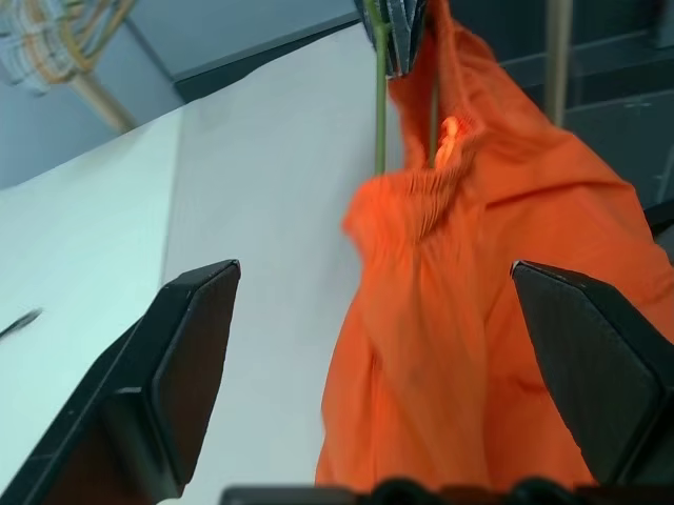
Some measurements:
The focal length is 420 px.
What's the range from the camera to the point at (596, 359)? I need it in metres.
The camera is 0.073 metres from the point at (596, 359).

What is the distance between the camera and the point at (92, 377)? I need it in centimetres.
About 6.3 centimetres from the camera.

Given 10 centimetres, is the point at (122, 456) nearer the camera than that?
Yep.

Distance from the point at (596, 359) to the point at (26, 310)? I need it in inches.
~23.2 inches

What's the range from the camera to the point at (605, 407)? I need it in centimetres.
Estimated at 7.1 centimetres.

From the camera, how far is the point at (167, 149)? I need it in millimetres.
Close to 607 millimetres.

